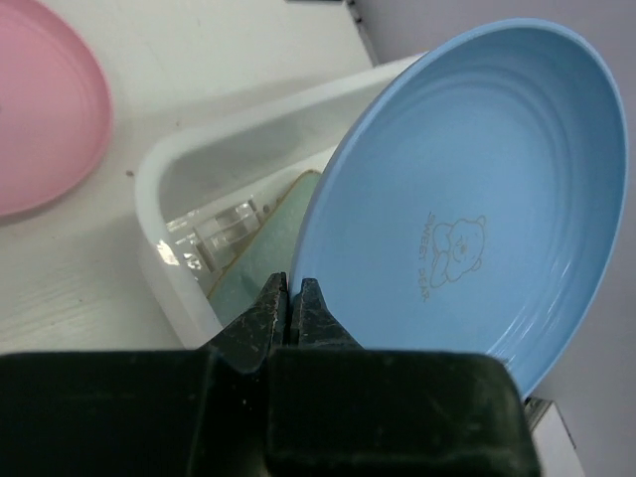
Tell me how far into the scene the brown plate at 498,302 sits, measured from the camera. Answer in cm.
This photo doesn't show any brown plate.
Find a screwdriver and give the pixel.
I can't answer that: there isn't a screwdriver in the photo.
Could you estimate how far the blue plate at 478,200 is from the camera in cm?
18.7 cm.
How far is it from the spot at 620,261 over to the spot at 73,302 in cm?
60.4 cm.
